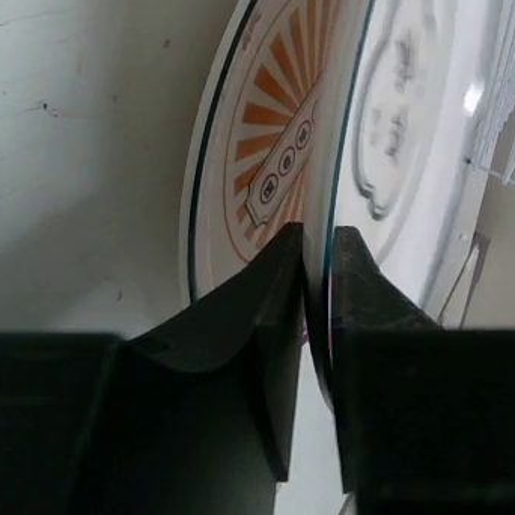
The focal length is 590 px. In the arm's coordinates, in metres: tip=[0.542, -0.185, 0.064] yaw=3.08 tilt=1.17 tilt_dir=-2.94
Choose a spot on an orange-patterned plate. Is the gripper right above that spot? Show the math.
Orange-patterned plate: pixel (253, 131)
Spot straight below the gripper: (202, 200)
Offset right in the picture ≈ 0.031 m
Offset up in the picture ≈ 0.003 m
Picture right, in the arm's axes = (cos(yaw), sin(yaw)) = (cos(3.08), sin(3.08)) = (-0.998, 0.062)
Picture up, in the arm's axes = (-sin(yaw), cos(yaw)) = (-0.062, -0.998)
Move = offset right * picture right + offset up * picture up = 0.031 * (-0.998, 0.062) + 0.003 * (-0.062, -0.998) = (-0.031, -0.001) m
Target = tip + move = (0.542, -0.185) + (-0.031, -0.001) = (0.511, -0.186) m
Distance to move = sqrt((-0.031)^2 + (-0.001)^2) = 0.031 m
Lined up (within 0.02 m)? 0.031 >= 0.02, so no
